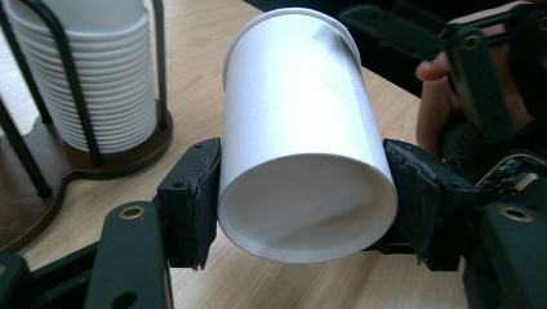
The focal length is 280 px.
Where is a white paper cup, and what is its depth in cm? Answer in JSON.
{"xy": [308, 195], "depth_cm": 8.6}
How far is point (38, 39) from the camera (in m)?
0.16
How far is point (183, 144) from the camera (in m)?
0.26
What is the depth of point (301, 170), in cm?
8.0
